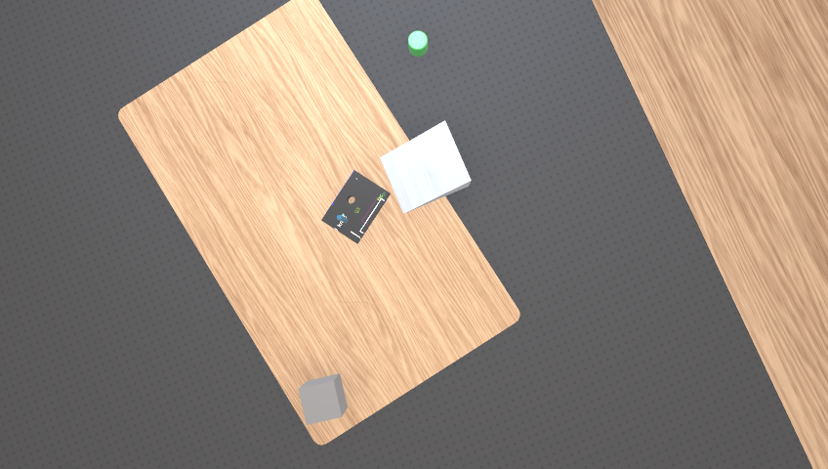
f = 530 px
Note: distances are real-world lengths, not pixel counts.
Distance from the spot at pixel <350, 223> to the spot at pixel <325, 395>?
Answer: 0.199 meters
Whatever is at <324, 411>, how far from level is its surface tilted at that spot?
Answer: 0°
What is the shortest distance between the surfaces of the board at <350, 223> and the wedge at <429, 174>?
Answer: 0.005 meters
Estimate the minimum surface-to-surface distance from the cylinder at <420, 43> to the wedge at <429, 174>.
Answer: 0.098 meters
